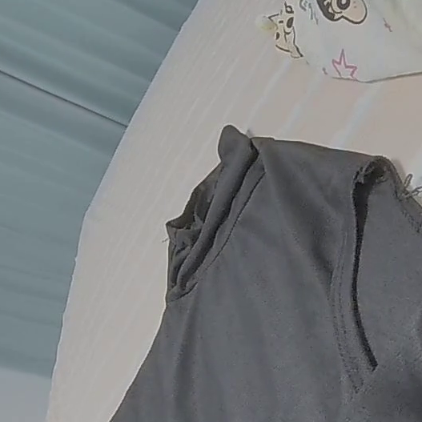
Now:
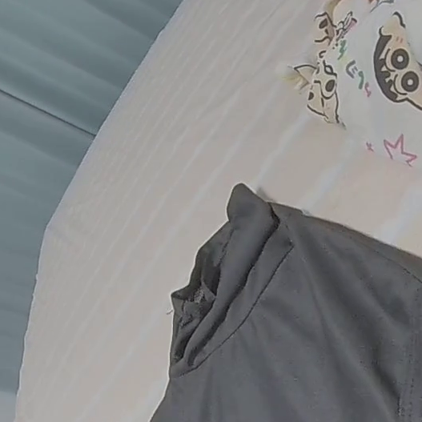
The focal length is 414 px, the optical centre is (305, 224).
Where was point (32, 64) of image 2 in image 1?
[65, 61]
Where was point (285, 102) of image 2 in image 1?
[271, 54]
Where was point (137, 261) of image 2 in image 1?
[152, 219]
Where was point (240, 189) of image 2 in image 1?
[228, 129]
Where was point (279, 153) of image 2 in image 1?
[263, 98]
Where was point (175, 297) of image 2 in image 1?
[170, 226]
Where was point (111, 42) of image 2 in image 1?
[137, 35]
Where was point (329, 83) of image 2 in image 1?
[289, 20]
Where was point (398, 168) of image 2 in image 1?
[350, 86]
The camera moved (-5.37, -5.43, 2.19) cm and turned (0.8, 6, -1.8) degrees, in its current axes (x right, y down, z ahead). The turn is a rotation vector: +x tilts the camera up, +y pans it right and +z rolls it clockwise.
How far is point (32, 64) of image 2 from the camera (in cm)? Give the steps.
Same point in image 1: (65, 61)
Lens distortion: too large to triangulate
Depth ≈ 123.2 cm
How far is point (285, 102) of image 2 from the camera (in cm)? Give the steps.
Same point in image 1: (271, 54)
Lens distortion: too large to triangulate
Depth ≈ 38.7 cm
